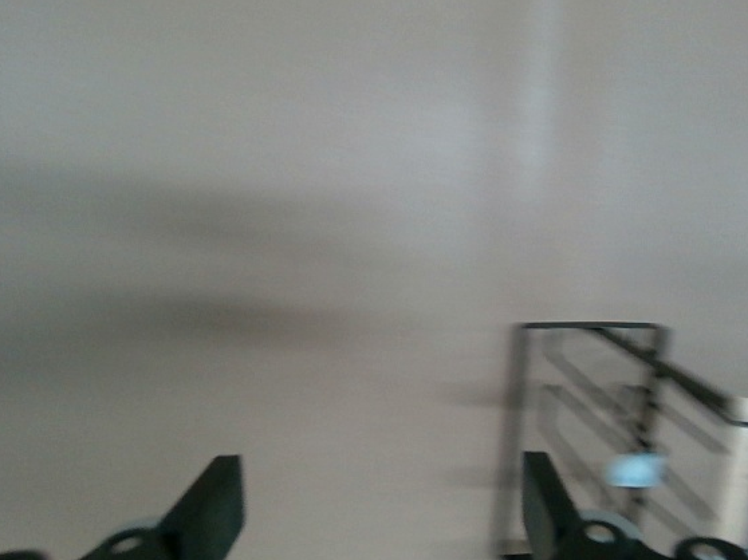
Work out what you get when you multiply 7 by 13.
91
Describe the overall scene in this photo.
A blurry, pale grey surface with soft shadows fills most of the view. A dark open frame with thin bars stands at the lower right, with a small light blue item by it. Two dark gripper fingers reach in from the bottom edge.
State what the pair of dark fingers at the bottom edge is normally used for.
Gripping and picking up objects
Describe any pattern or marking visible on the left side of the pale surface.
Soft, blurry dark shadow bands
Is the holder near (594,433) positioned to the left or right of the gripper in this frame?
right
